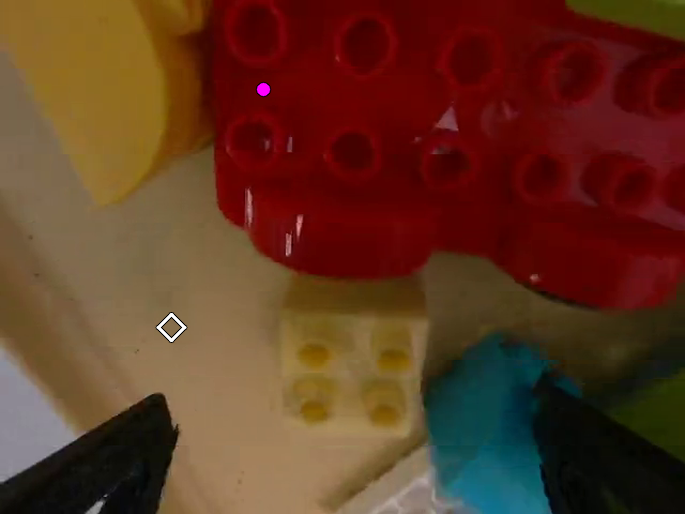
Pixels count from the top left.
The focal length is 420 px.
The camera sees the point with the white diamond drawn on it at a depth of 11.9 cm.
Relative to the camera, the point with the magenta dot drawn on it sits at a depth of 6.5 cm.
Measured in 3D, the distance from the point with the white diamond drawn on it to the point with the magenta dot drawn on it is 8.0 cm.
